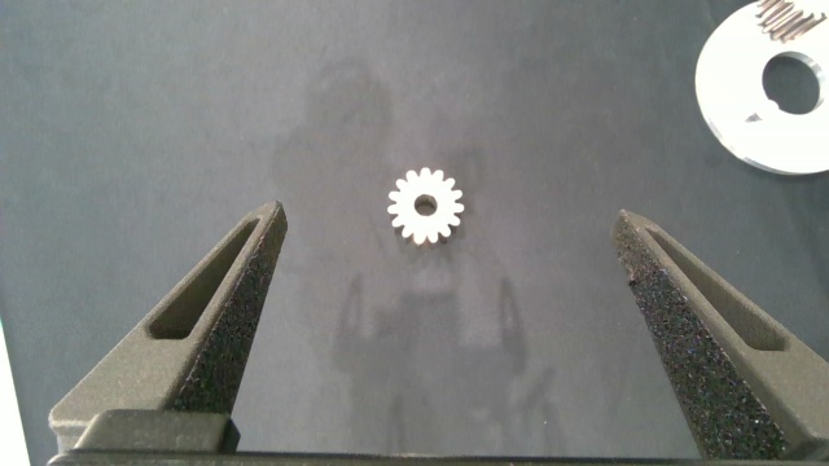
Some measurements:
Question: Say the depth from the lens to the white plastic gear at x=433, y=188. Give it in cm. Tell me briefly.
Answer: Maybe 28.0 cm.

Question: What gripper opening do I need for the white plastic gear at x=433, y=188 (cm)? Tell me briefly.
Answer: Looks like 4.8 cm.

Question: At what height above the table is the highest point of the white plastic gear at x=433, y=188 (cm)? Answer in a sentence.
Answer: It reaches 3.1 cm.

